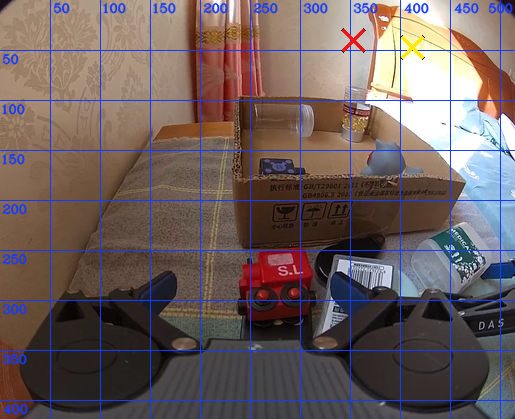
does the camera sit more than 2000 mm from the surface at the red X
No.
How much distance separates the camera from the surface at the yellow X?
912 mm.
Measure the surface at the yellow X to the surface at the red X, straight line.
373 mm.
